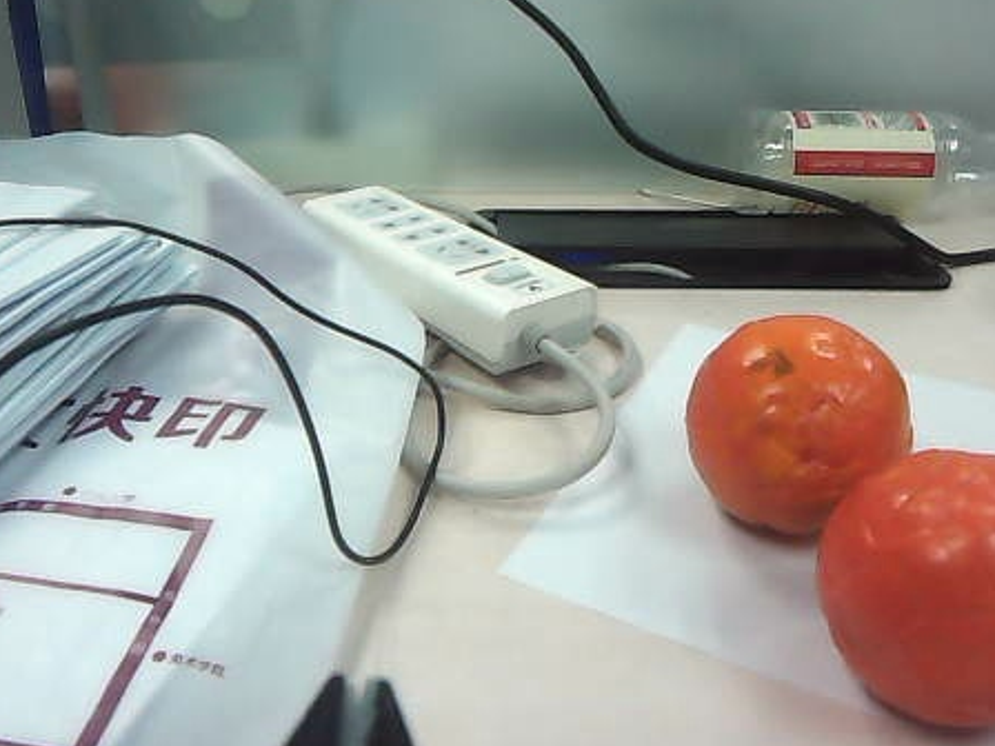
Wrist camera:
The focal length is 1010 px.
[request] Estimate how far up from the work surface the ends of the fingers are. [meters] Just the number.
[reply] 0.170
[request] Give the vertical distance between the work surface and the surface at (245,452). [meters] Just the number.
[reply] 0.029
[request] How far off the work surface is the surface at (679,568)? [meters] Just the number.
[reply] 0.000
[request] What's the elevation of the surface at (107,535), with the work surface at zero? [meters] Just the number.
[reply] 0.027
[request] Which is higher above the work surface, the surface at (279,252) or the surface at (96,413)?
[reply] surface at (279,252)
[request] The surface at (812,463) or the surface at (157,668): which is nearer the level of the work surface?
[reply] surface at (157,668)
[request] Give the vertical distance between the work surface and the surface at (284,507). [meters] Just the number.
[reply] 0.026
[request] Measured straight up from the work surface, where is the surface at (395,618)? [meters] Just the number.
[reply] 0.000
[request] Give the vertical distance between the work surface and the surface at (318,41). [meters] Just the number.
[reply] 0.097
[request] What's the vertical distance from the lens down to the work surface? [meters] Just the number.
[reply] 0.246
